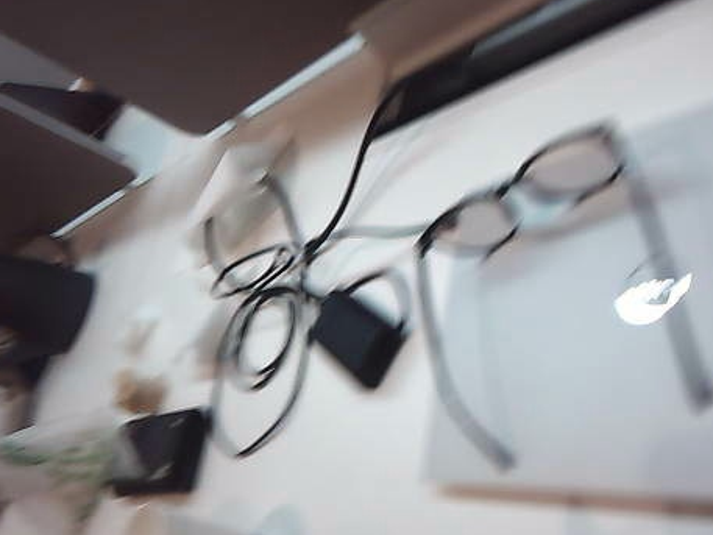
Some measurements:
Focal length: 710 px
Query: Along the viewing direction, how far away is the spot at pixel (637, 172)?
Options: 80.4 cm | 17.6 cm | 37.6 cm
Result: 37.6 cm
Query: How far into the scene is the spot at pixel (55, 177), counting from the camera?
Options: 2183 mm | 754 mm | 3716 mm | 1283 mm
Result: 1283 mm
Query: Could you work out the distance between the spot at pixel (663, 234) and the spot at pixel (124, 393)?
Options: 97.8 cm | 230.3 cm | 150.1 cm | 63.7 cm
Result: 63.7 cm
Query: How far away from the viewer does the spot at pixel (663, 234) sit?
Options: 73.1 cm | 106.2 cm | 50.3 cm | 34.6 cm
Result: 34.6 cm
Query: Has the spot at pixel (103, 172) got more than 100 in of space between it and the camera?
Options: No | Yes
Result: No
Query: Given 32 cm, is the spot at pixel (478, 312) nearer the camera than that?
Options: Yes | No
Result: No
